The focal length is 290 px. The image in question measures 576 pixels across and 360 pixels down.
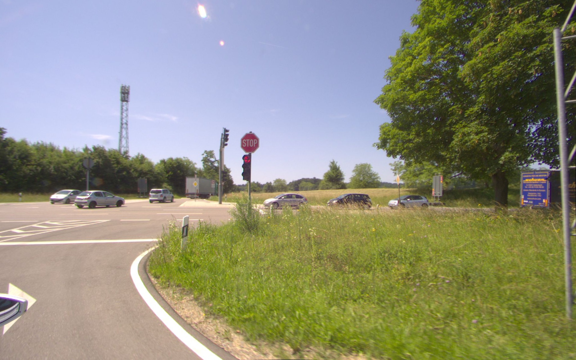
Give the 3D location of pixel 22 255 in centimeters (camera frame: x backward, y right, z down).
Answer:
(-697, -628, 159)

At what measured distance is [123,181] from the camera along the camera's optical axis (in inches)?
2536

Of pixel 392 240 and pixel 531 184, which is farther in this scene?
pixel 531 184

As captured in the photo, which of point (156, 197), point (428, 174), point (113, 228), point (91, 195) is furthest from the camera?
point (428, 174)

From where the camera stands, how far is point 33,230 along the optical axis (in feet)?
37.3

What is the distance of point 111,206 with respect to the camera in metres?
26.1

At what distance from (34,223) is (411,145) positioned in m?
17.6

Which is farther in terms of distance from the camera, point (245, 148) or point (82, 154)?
point (82, 154)

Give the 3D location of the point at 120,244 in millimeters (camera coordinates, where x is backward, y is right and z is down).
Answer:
(-8570, -4888, 1664)

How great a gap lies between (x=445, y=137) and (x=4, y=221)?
21589mm

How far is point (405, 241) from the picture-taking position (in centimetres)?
692

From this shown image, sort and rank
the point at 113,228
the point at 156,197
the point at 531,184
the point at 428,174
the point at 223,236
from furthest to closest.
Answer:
the point at 428,174
the point at 156,197
the point at 531,184
the point at 113,228
the point at 223,236

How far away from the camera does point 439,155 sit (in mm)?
14671

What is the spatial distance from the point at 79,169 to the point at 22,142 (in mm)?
9052

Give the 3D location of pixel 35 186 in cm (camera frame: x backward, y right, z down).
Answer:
(-4874, -4186, 11)

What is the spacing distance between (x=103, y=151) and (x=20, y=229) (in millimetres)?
55272

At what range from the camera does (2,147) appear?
48801 mm

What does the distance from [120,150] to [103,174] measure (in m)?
12.5

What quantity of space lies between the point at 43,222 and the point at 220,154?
18024mm

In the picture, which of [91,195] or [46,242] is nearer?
[46,242]

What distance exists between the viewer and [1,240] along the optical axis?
8.97 metres

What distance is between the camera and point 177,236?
6927 millimetres

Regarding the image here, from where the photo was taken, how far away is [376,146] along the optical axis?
15.0 metres
